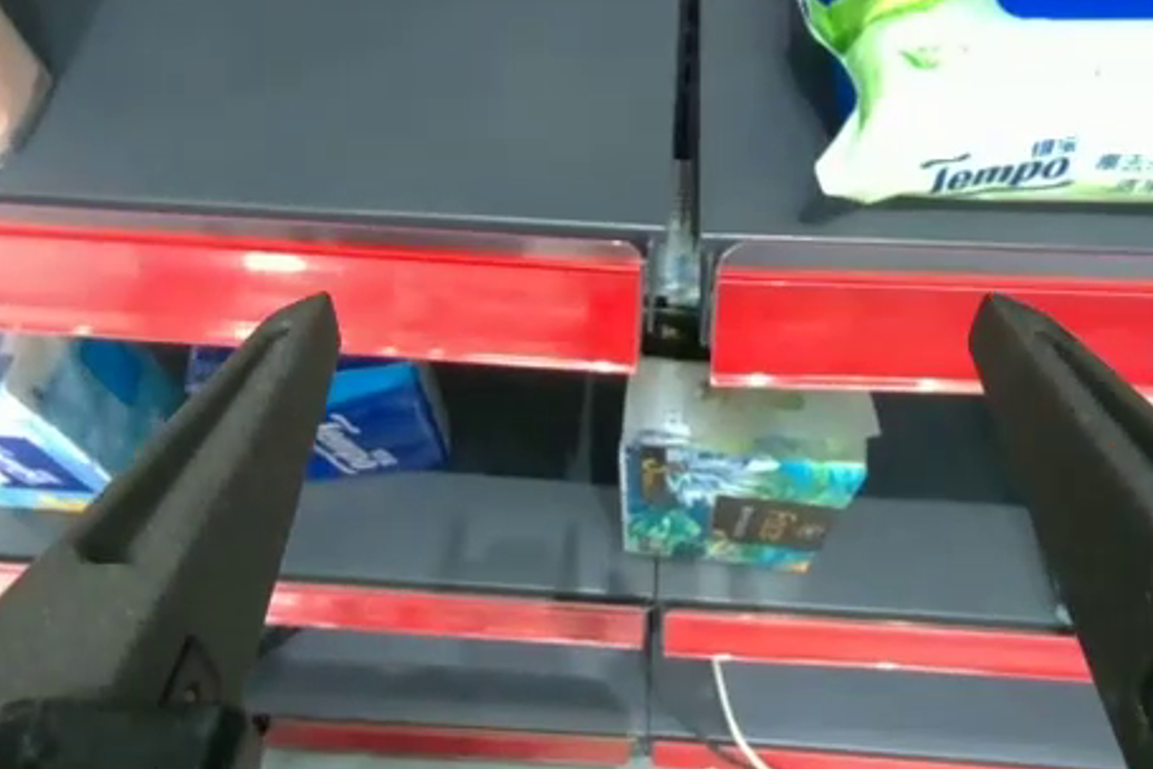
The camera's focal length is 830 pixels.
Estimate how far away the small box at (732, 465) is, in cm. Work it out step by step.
True size ≈ 13.9 cm
Opposite edges: (622, 453), (863, 481)
Size in the image = √((863 − 622)² + (481 − 453)²) = 243 px
Distance from the camera = focal length × true size ÷ size in the image = 830 × 13.9 ÷ 243 = 47.5 cm
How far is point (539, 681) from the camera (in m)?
0.95
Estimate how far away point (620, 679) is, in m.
0.95
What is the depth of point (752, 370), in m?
0.28
